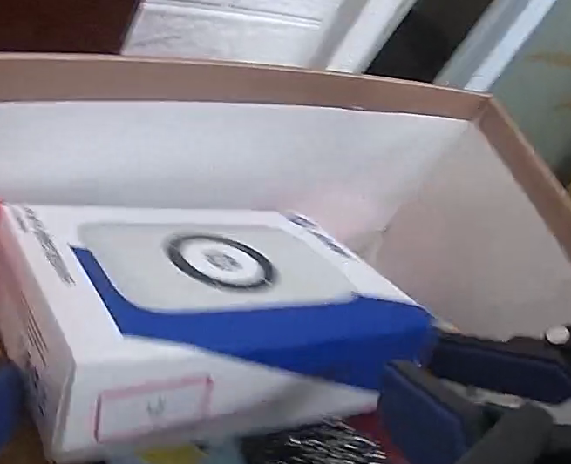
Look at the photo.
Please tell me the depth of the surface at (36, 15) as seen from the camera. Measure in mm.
300
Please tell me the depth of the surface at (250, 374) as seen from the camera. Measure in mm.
146
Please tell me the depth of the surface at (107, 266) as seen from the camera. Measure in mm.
152
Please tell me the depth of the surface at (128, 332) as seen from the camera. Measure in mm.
134
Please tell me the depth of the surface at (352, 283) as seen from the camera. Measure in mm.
184
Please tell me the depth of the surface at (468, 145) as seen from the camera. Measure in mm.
288
